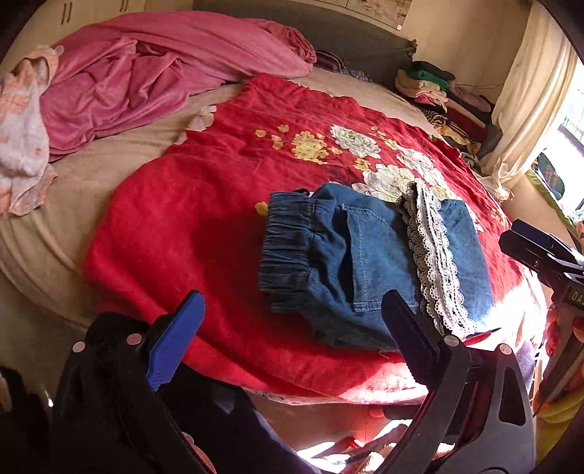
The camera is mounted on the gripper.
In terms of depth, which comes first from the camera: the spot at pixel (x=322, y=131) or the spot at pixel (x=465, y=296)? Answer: The spot at pixel (x=465, y=296).
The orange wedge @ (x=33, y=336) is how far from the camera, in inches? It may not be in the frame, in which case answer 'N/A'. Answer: N/A
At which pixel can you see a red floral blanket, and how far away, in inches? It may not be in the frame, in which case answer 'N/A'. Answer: (x=204, y=226), 8.0 in
